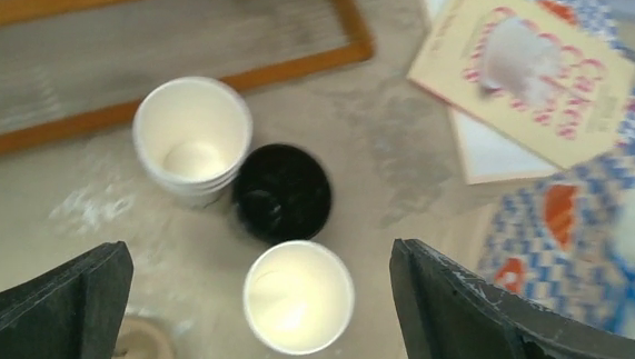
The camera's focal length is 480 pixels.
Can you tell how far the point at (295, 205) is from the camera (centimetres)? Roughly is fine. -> It's roughly 46 cm from the lens.
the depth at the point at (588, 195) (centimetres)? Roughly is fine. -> It's 32 cm away.
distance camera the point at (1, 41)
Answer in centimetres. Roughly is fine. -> Approximately 49 cm.
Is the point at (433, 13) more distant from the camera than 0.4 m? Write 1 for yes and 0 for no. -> 1
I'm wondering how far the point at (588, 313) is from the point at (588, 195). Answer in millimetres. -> About 84 mm, straight-line.
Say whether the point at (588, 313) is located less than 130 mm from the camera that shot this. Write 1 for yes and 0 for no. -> 0
